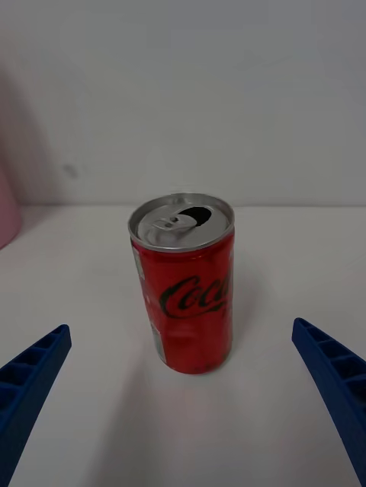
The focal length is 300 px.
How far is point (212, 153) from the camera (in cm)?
33.7
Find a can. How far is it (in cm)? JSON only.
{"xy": [187, 293], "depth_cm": 14.5}
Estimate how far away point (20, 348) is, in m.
0.219
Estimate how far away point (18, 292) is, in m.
0.269
